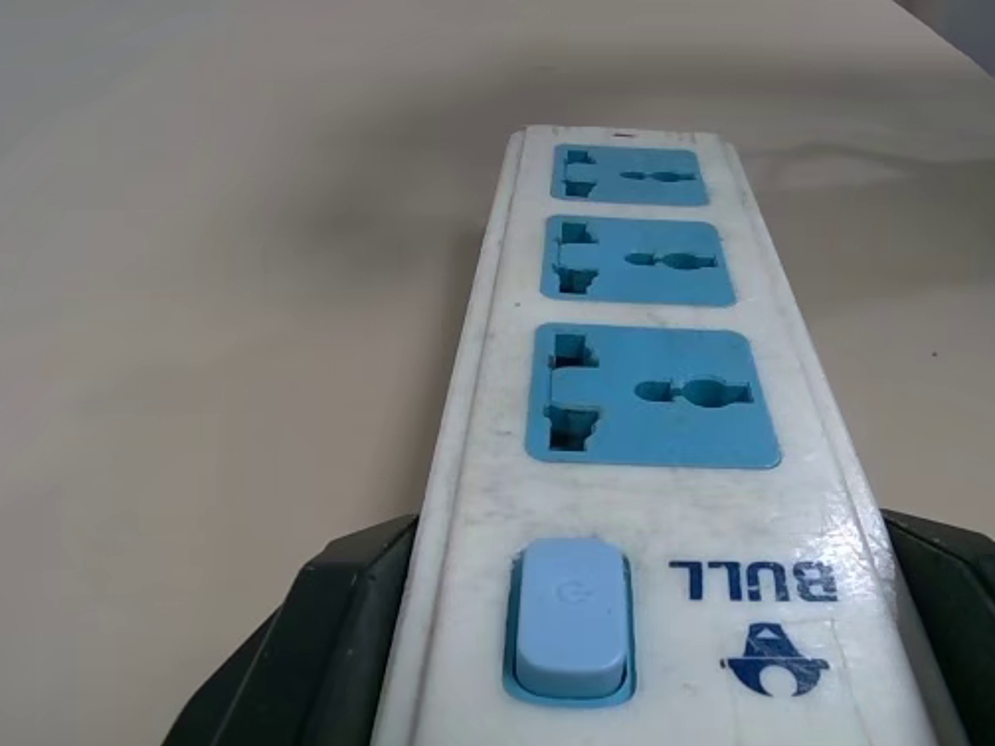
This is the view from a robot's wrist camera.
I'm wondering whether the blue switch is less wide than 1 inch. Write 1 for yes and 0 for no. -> 1
